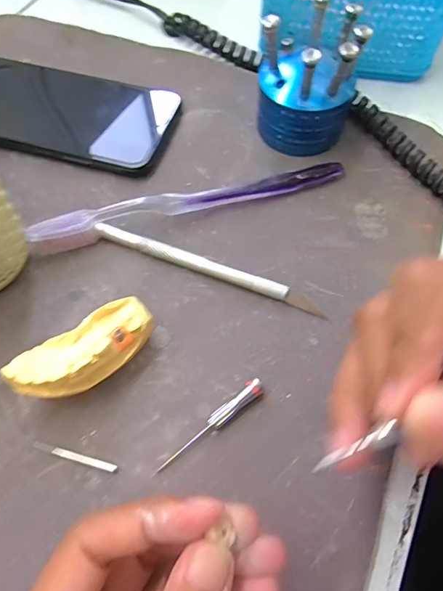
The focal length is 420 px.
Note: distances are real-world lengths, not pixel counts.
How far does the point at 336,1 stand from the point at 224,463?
0.28m

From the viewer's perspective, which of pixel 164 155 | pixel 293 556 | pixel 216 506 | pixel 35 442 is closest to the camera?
pixel 216 506

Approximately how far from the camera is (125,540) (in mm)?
129

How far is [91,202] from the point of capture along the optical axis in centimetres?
25.6

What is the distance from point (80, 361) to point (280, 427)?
0.10 meters

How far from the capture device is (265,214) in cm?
25.0

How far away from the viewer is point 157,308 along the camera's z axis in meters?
0.22

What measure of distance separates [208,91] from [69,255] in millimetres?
158

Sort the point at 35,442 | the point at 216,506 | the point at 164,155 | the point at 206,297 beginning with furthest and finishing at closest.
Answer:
the point at 164,155
the point at 206,297
the point at 35,442
the point at 216,506

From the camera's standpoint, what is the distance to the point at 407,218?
0.25 metres

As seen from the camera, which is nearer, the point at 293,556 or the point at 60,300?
the point at 293,556

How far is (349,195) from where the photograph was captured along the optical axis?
0.841 feet

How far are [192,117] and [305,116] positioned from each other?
0.278 feet

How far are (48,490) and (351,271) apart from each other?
18.3 cm

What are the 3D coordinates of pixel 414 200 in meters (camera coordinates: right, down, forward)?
(0.118, -0.058, 0.252)

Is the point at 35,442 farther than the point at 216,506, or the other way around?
the point at 35,442

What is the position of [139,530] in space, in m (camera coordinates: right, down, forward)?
(-0.025, 0.072, 0.129)

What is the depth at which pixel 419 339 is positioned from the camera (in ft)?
0.40

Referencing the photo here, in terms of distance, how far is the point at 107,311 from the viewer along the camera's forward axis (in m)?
0.20

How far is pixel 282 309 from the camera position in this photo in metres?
0.22

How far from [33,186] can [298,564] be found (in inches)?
9.83

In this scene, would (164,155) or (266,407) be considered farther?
(164,155)

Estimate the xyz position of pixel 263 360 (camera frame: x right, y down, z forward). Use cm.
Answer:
(2.1, 3.3, 20.9)
